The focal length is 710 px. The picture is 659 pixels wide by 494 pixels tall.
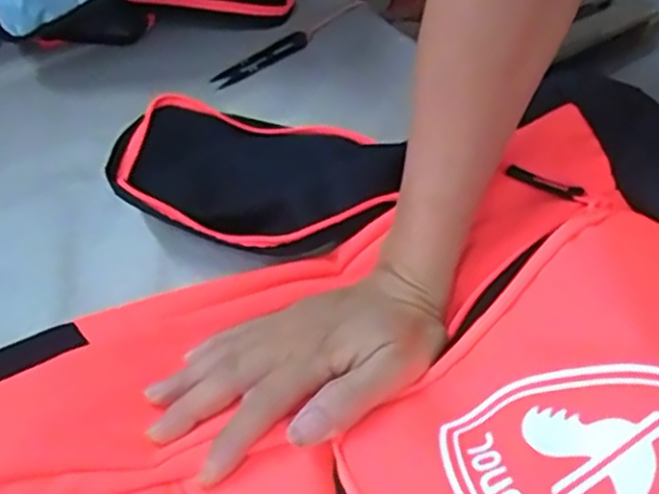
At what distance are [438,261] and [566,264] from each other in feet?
0.24

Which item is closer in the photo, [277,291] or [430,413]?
[430,413]

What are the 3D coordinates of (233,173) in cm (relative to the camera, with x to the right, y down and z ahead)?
(-7.2, -5.6, 53.8)

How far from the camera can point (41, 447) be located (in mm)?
388

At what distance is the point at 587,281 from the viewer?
0.40 m

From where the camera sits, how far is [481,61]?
1.204 feet

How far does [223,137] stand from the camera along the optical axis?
572mm

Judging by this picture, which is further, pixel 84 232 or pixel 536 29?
pixel 84 232

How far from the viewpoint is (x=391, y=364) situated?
380 mm

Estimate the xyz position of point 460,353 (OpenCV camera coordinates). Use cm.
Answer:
(7.3, 5.8, 39.3)

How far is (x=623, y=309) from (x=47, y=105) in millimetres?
487

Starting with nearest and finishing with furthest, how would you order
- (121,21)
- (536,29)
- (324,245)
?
(536,29)
(324,245)
(121,21)

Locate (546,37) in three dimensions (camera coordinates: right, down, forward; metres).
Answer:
(0.117, -0.113, 0.370)

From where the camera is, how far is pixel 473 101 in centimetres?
37.8

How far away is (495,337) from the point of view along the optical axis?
39.1 centimetres

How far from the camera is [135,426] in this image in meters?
0.40

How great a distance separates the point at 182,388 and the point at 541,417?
0.20 meters

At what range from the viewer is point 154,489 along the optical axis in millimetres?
377

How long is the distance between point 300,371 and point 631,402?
165 mm

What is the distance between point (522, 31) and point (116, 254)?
1.088 ft

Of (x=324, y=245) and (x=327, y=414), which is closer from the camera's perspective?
(x=327, y=414)

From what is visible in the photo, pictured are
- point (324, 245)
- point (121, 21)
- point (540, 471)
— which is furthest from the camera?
point (121, 21)
